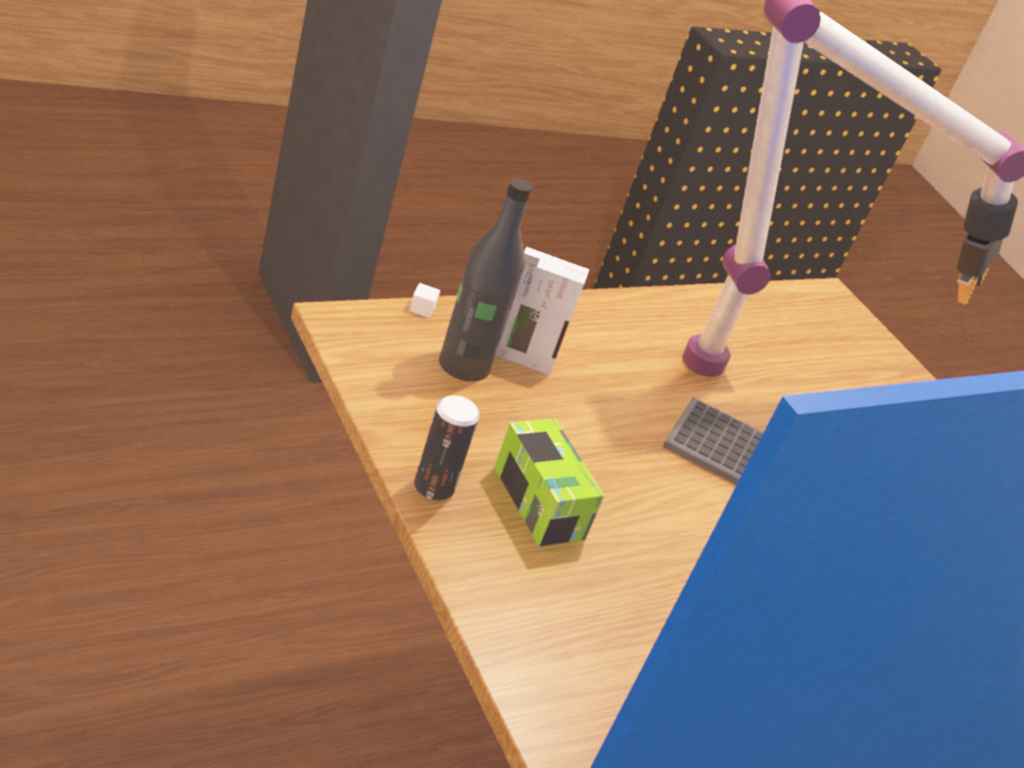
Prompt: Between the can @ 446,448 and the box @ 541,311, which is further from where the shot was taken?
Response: box

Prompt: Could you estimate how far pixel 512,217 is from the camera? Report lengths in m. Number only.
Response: 1.65

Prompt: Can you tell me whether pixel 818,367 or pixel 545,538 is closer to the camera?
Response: pixel 545,538

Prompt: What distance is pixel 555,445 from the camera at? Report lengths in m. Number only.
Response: 1.60

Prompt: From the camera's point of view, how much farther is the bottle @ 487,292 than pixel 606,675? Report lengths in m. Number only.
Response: 0.26

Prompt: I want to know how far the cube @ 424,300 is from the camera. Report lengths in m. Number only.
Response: 1.86

